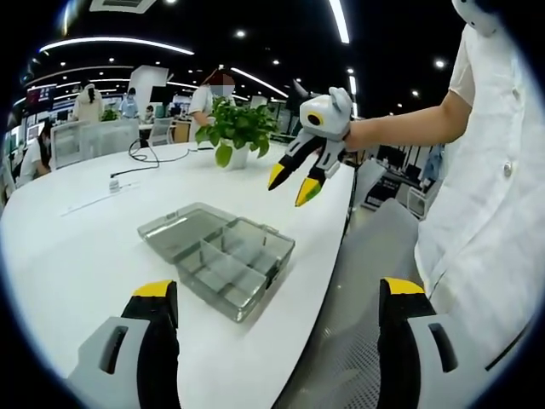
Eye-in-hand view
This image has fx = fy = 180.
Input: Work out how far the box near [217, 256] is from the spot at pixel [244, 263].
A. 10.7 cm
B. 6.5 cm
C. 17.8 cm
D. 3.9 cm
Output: B.
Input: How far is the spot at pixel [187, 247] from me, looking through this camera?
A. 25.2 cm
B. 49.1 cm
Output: A.
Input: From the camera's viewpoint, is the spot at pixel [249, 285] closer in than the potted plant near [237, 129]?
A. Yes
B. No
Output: A.
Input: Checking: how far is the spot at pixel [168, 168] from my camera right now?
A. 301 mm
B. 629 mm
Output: B.
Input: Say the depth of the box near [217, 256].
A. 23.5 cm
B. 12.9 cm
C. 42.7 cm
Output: A.
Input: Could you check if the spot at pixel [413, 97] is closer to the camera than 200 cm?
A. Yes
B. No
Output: B.
